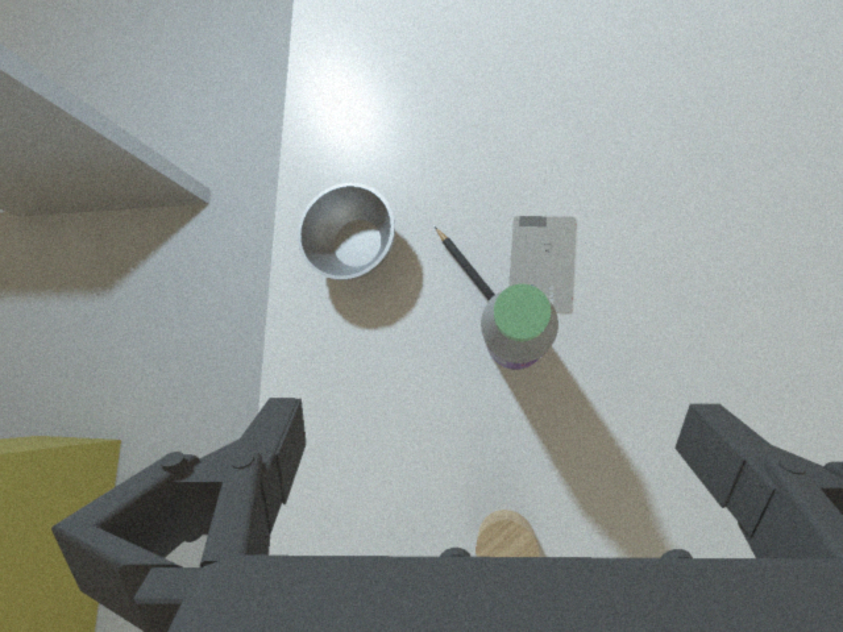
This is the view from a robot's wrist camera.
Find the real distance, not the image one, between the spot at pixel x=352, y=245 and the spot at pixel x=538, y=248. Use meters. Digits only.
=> 0.171
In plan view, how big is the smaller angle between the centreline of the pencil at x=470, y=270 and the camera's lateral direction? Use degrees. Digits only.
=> 54
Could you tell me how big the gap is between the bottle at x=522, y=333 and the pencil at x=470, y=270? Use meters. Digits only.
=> 0.008
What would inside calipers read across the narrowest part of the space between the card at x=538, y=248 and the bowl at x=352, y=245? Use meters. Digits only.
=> 0.104
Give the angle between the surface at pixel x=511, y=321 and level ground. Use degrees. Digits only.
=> 0
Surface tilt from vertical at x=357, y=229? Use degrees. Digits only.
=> 90
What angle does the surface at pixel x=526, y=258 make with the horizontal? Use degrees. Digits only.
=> 0
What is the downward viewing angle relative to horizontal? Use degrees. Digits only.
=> 75
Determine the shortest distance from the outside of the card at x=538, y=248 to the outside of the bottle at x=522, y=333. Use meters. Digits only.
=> 0.004
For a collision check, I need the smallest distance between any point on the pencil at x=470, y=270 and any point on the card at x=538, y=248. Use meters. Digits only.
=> 0.005
